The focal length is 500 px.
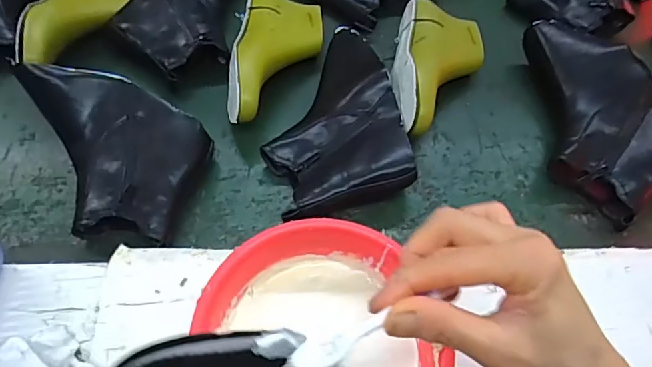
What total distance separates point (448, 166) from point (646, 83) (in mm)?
256

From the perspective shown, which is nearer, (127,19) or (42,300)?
(42,300)

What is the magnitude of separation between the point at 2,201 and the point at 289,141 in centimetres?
32.1

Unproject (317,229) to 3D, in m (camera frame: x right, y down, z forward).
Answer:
(-0.007, 0.039, 0.416)

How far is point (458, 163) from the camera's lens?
1.939 ft

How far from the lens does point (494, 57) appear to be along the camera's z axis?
70.3 cm

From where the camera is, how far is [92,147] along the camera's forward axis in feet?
1.749

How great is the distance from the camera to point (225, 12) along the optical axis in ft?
2.247

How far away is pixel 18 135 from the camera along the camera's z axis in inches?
23.50

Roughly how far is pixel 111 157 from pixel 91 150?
0.088ft

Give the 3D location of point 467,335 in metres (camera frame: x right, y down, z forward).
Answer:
(0.071, 0.077, 0.251)

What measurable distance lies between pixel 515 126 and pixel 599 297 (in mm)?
234

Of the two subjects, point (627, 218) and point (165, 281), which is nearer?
point (165, 281)

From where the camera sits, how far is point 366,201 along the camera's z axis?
1.808ft

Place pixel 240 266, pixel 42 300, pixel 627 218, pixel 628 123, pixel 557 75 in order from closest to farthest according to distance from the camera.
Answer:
pixel 240 266, pixel 42 300, pixel 627 218, pixel 628 123, pixel 557 75

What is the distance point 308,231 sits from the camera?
1.362 ft

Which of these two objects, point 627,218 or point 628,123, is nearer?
point 627,218

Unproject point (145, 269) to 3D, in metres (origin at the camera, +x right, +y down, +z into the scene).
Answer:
(-0.168, 0.080, 0.464)

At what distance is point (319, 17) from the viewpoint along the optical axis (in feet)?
2.250

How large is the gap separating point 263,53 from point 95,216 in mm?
262

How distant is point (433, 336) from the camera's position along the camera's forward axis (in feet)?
0.826

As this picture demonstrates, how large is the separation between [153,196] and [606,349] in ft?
1.366

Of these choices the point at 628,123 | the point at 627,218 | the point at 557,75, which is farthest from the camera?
the point at 557,75
